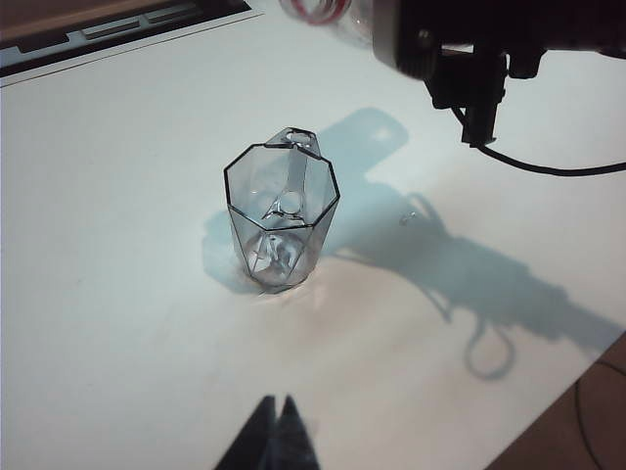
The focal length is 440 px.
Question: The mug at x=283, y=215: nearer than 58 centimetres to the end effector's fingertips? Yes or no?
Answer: Yes

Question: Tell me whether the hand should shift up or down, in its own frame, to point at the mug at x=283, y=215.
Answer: Down

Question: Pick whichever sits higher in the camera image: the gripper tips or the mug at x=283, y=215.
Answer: The mug at x=283, y=215

